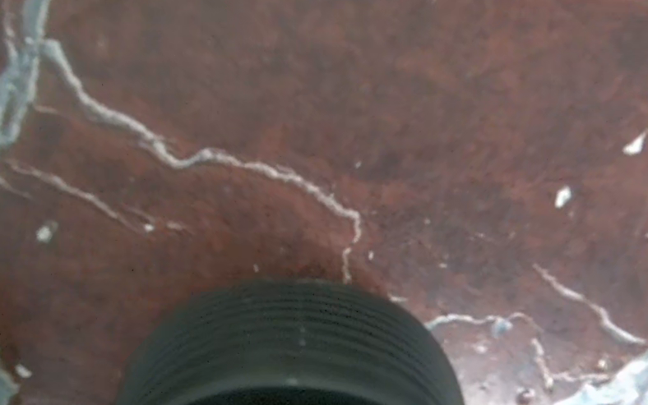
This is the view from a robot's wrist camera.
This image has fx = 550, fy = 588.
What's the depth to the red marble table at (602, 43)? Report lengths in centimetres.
10.4 centimetres
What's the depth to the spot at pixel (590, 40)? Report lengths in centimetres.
10.4 centimetres
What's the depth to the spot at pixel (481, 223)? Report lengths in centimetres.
10.2 centimetres
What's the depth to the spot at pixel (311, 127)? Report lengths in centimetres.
9.7 centimetres
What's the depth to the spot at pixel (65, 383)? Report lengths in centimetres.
9.1 centimetres
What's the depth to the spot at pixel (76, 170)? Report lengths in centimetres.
9.1 centimetres
